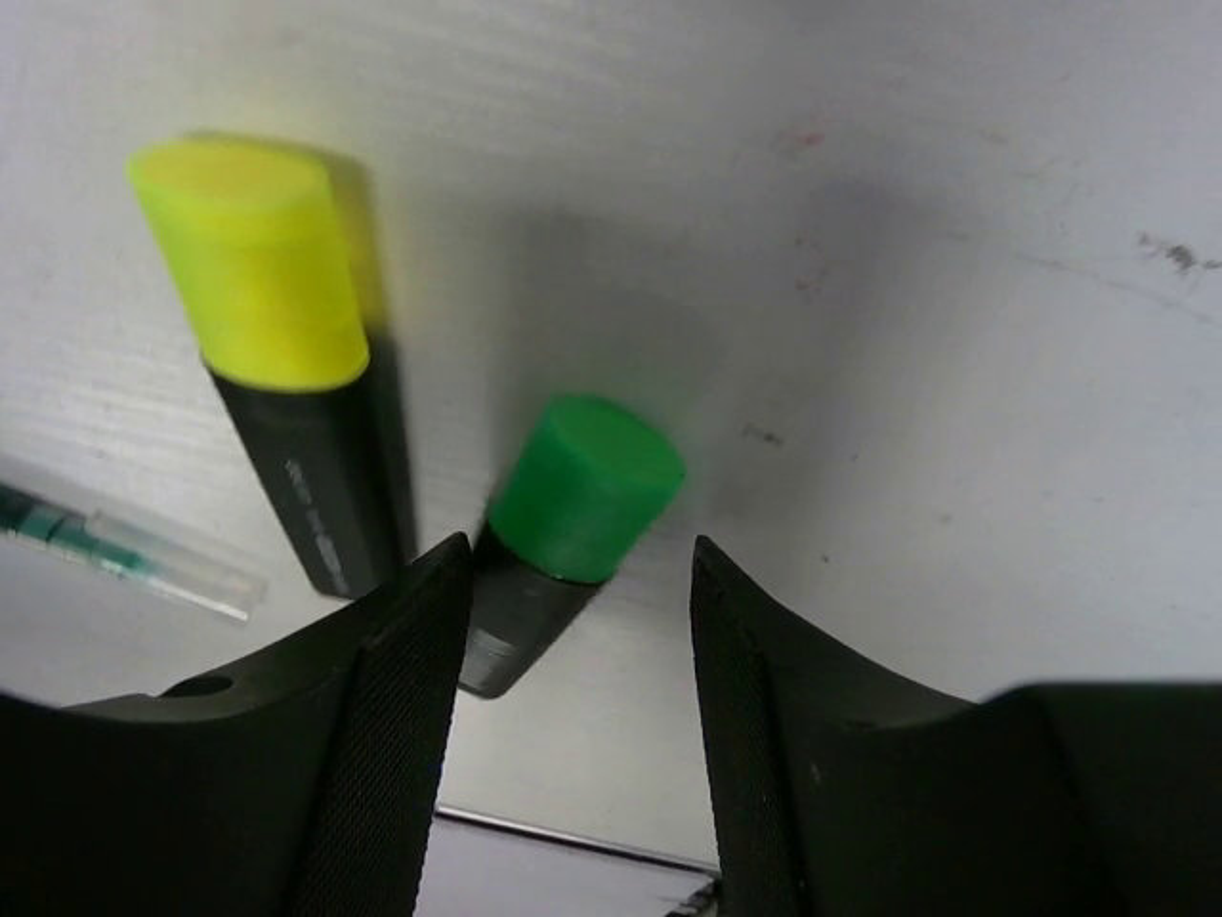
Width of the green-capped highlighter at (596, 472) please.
2.5 cm

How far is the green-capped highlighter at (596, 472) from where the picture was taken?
12.2 cm

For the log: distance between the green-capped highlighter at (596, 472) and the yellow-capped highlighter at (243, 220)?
6.2 cm

